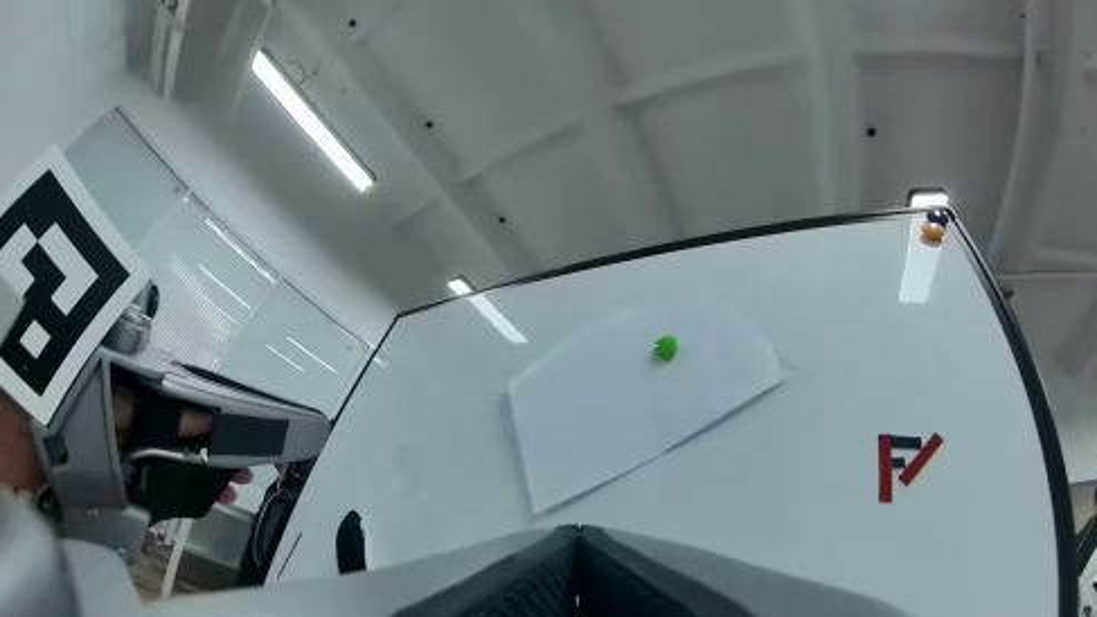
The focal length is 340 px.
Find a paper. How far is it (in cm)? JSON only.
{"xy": [629, 397], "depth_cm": 38.2}
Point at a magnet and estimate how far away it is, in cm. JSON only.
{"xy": [667, 350], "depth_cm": 38.5}
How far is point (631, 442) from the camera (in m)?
0.348
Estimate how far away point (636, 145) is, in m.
2.364
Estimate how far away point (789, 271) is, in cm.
36.7
